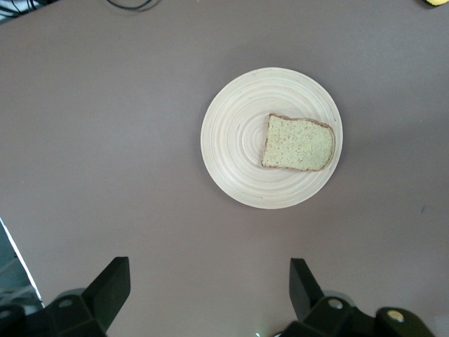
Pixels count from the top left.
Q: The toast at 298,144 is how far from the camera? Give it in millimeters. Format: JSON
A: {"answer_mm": 583}
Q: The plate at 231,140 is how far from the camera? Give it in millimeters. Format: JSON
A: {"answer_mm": 618}
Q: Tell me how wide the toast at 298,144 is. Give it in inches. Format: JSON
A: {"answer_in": 5.8}
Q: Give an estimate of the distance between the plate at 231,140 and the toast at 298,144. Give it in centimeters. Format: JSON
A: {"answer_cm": 14.7}
